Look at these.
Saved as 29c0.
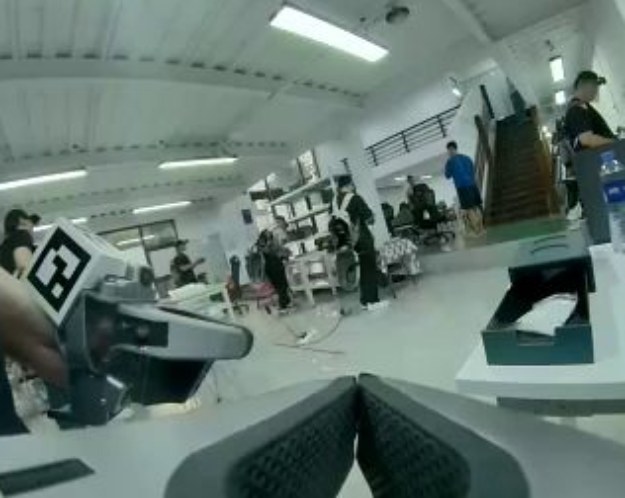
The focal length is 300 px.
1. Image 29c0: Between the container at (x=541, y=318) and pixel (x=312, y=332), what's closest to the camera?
The container at (x=541, y=318).
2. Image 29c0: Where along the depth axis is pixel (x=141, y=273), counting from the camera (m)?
About 0.26 metres.
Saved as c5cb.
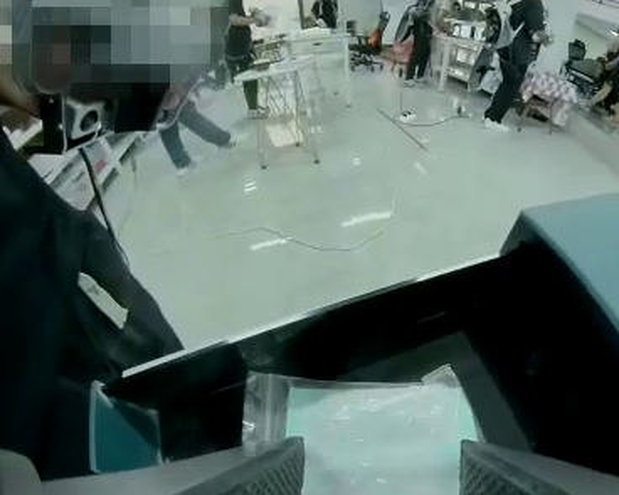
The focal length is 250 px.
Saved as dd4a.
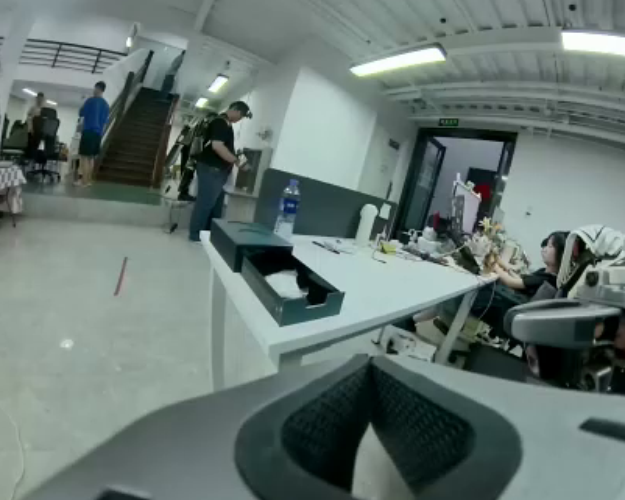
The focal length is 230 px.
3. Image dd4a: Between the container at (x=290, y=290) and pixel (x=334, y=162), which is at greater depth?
Pixel (x=334, y=162).
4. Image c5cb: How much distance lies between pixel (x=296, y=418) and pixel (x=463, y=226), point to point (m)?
About 1.37 metres.
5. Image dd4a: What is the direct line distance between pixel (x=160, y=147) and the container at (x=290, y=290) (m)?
About 5.32 metres.
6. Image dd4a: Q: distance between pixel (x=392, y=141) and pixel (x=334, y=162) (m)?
About 1.35 metres.
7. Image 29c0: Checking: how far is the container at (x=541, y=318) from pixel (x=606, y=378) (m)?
About 0.15 metres.
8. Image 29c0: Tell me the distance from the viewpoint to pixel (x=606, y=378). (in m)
About 0.20 metres.
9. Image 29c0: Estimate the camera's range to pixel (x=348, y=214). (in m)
About 2.92 metres.
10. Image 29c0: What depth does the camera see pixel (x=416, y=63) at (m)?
About 3.31 metres.
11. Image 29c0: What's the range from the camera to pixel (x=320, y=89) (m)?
About 3.53 metres.
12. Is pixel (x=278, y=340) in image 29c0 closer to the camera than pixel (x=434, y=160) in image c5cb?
No.
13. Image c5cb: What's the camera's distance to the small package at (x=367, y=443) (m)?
About 0.10 metres.
